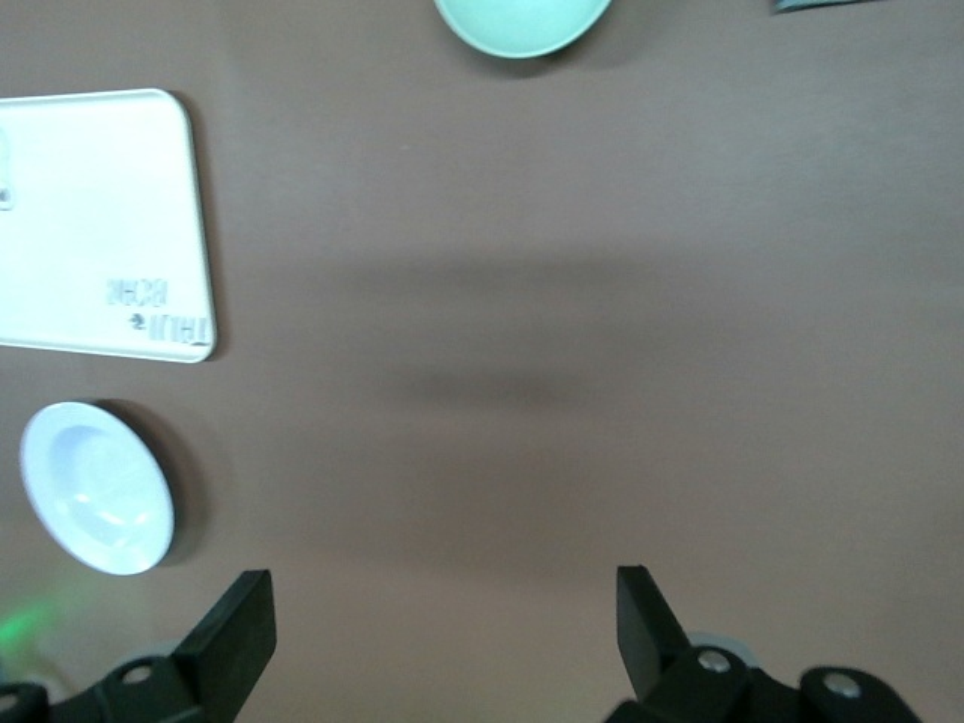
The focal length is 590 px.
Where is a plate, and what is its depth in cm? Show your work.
Pixel: (95, 482)
Edges: (44, 408), (150, 567)
Size in the image = √((150 - 44)² + (567 - 408)²) = 191 px
Actual size ≈ 22.1 cm
Depth = focal length × actual size / size in the image = 590 × 22.1 / 191 = 68.3 cm
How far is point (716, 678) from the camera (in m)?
0.099
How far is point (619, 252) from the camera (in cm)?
46.1
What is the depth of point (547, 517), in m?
0.541
